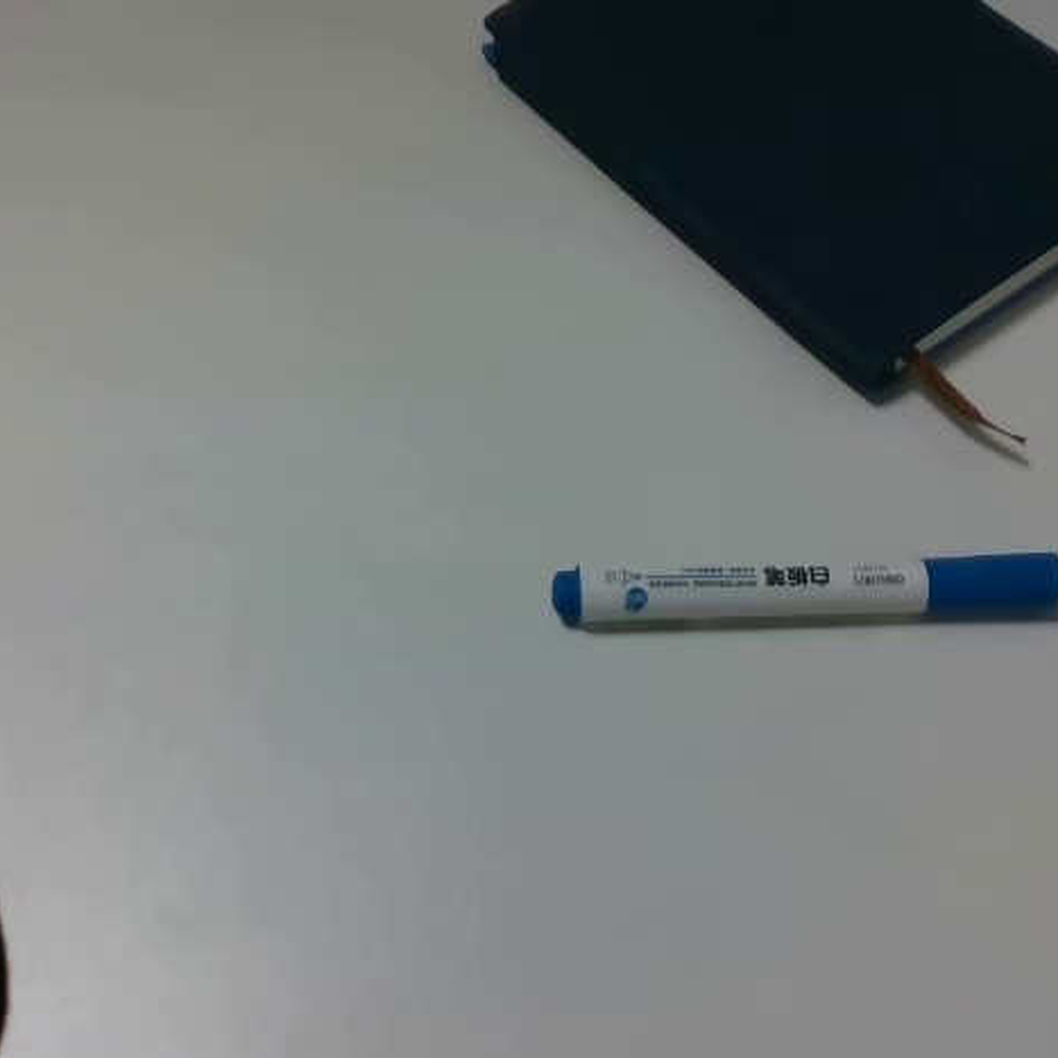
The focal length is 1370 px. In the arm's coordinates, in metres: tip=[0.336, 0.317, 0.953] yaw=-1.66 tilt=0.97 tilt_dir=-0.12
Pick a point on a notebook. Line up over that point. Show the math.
Notebook: at (882, 168)
Spot straight below the gripper: below the image
Gap right in the image ≈ 0.133 m
Gap up in the image ≈ 0.320 m
Image right, in the arm's axes = (cos(yaw), sin(yaw)) = (cos(-1.66), sin(-1.66)) = (-0.089, -0.996)
Image up, in the arm's axes = (-sin(yaw), cos(yaw)) = (0.996, -0.089)
Move = gap right × image right + gap up × image up = 0.133 × (-0.089, -0.996) + 0.320 × (0.996, -0.089) = (0.307, -0.161) m
Target = tip + move = (0.336, 0.317) + (0.307, -0.161) = (0.643, 0.156) m
Length of the move = √(0.307² + (-0.161)²) = 0.347 m
Lined up before the move (within 0.02 m)? 0.347 ≥ 0.02, so no
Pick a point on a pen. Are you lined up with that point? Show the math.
Pen: at (984, 583)
Spot straight below the gripper: below the image
Gap right in the image ≈ 0.138 m
Gap up in the image ≈ 0.157 m
Image right, in the arm's axes = (cos(yaw), sin(yaw)) = (cos(-1.66), sin(-1.66)) = (-0.089, -0.996)
Image up, in the arm's axes = (-sin(yaw), cos(yaw)) = (0.996, -0.089)
Move = gap right × image right + gap up × image up = 0.138 × (-0.089, -0.996) + 0.157 × (0.996, -0.089) = (0.144, -0.151) m
Target = tip + move = (0.336, 0.317) + (0.144, -0.151) = (0.480, 0.166) m
Length of the move = √(0.144² + (-0.151)²) = 0.209 m
Lined up (within 0.02 m)? 0.209 ≥ 0.02, so no
